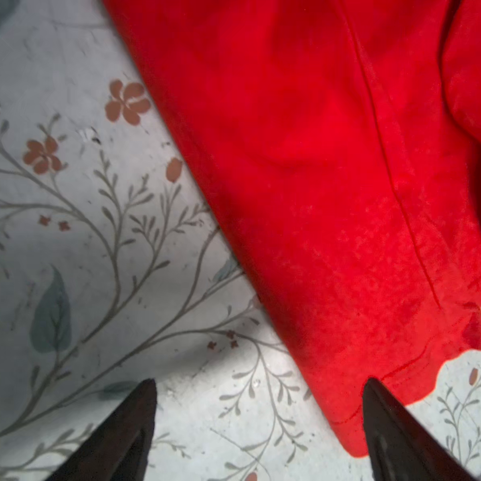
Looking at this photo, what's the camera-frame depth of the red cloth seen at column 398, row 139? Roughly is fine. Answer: 13 cm
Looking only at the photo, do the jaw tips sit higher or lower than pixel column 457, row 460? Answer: Higher
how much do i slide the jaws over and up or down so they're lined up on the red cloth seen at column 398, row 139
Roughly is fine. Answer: Right by 7 cm, then up by 7 cm
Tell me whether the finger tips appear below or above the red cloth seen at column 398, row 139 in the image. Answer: Below
